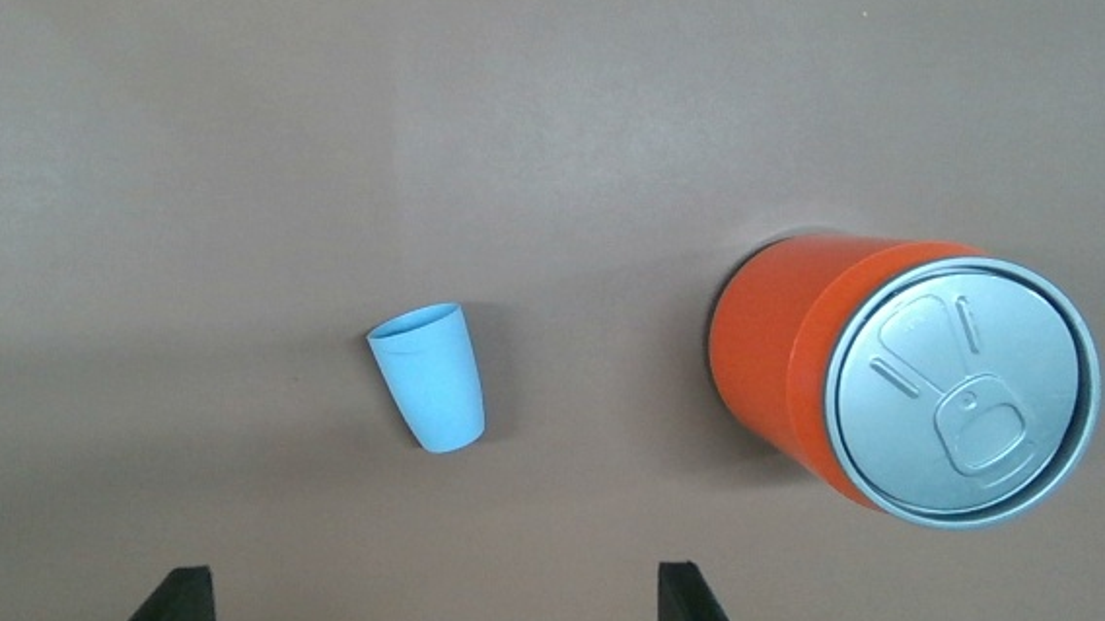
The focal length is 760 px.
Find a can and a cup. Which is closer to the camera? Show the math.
Can: pixel (925, 374), depth ≈ 44.0 cm
Cup: pixel (425, 351), depth ≈ 57.4 cm
Comparison: 44.0 < 57.4
Answer: can
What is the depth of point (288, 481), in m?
0.650
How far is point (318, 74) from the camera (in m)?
0.605
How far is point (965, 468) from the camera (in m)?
0.447
